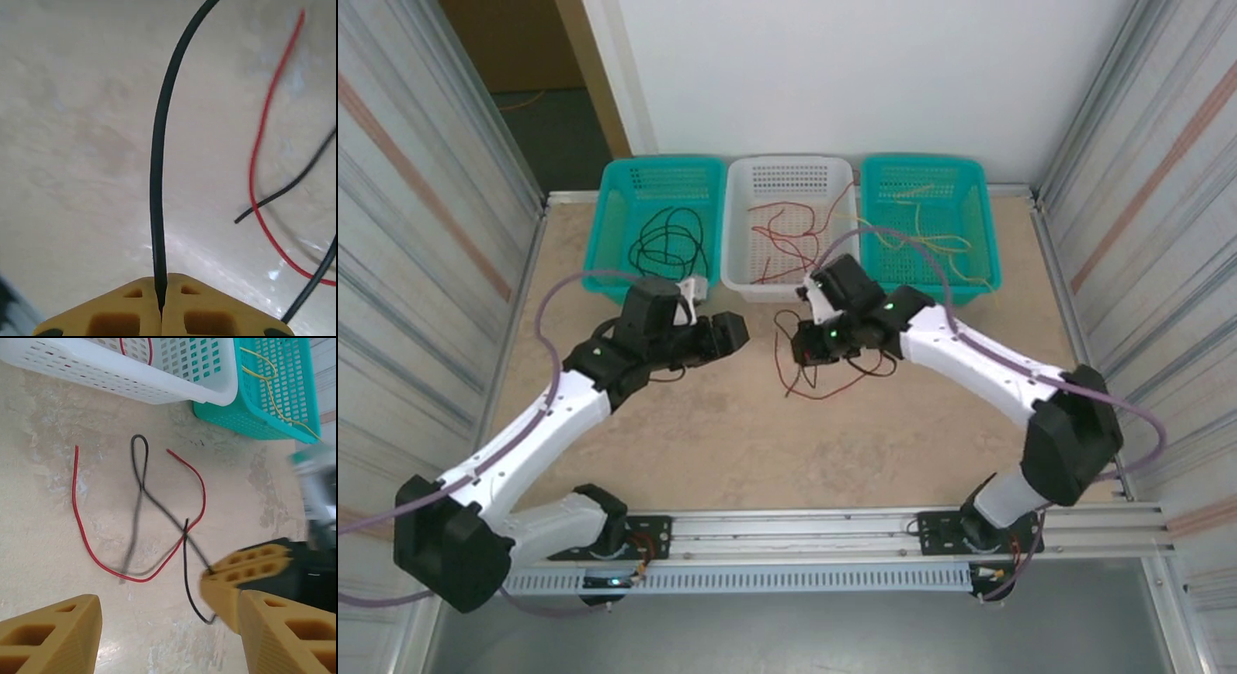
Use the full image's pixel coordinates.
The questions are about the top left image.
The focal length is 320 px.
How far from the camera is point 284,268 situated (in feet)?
0.723

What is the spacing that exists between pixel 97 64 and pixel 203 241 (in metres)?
0.184

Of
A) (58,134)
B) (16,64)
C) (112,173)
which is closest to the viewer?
(112,173)

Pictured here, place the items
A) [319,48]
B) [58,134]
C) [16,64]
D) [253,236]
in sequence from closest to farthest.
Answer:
[319,48], [253,236], [58,134], [16,64]

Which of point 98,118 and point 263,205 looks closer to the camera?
point 263,205

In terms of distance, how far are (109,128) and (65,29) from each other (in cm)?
11.3

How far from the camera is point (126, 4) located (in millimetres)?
279

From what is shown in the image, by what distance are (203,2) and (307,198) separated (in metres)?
0.163

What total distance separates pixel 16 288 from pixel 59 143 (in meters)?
0.180

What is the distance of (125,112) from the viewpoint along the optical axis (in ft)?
0.924

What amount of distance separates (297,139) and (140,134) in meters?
0.125

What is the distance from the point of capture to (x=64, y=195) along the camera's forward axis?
0.319m

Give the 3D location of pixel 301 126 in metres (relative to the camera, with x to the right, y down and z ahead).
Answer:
(0.088, -0.027, 0.214)

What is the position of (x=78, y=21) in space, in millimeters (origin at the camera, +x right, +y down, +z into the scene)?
(-86, -139, 306)

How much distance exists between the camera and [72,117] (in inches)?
12.28

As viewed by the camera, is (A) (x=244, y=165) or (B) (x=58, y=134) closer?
(A) (x=244, y=165)

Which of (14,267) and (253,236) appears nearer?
(253,236)

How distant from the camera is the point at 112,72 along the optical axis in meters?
0.287

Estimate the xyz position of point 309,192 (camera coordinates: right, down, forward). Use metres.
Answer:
(0.093, 0.016, 0.212)

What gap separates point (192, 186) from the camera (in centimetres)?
25.2

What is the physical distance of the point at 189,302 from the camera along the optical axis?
0.075m

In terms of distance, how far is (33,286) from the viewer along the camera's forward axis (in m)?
0.345

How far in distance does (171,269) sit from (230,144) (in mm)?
112
